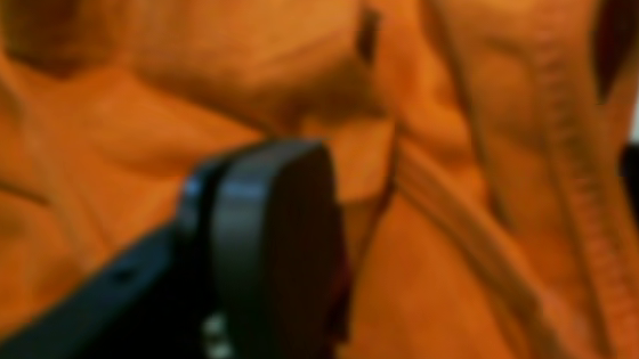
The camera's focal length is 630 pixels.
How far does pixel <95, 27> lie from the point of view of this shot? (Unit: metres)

0.16 m

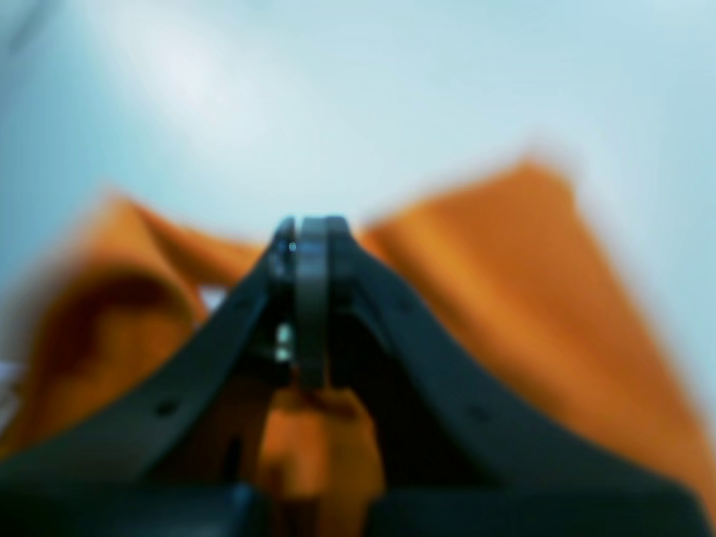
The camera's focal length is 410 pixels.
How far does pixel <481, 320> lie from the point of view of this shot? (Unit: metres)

0.17 m

